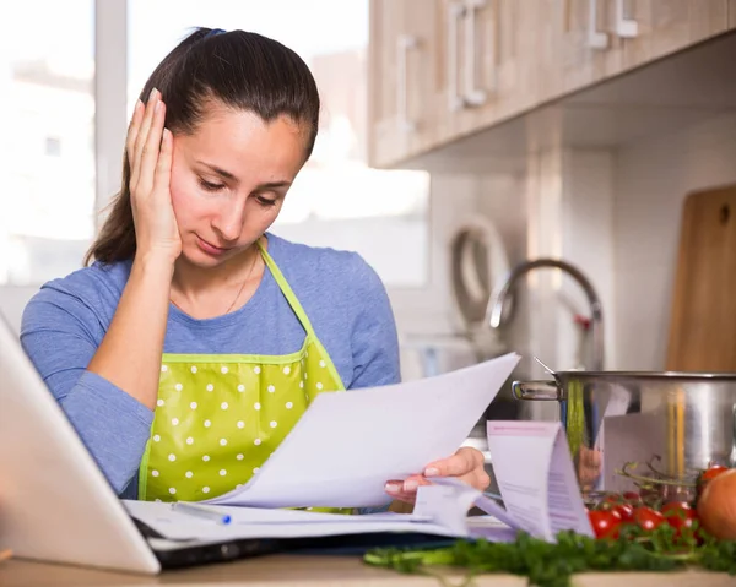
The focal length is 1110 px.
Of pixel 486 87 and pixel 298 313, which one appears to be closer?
pixel 298 313

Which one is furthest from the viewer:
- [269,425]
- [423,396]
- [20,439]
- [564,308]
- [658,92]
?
[564,308]

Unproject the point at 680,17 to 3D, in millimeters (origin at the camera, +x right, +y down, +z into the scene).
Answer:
(473, -418, 1683)

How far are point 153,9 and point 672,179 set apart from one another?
163 centimetres

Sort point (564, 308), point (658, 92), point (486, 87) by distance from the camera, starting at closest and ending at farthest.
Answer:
point (658, 92) < point (486, 87) < point (564, 308)

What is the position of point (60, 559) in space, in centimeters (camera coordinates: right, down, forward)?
(-22, 19, 80)

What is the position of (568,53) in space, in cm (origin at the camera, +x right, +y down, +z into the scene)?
(38, -46, 210)

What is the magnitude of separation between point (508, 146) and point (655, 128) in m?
0.42

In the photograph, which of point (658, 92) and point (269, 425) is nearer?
point (269, 425)

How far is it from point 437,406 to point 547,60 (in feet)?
4.68

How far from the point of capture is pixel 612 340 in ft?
9.62

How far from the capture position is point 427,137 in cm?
287

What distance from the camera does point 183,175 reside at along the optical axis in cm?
133

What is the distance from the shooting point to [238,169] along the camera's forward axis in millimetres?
1289

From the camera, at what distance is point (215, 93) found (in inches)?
53.0

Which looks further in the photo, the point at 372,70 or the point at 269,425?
the point at 372,70

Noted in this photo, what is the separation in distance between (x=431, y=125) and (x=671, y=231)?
26.2 inches

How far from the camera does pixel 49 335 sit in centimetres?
132

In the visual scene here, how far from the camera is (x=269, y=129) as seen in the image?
1330mm

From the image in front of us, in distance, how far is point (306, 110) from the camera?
1.41m

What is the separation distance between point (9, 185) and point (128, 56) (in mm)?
515

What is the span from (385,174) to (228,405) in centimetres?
222

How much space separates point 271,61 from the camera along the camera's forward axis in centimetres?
141
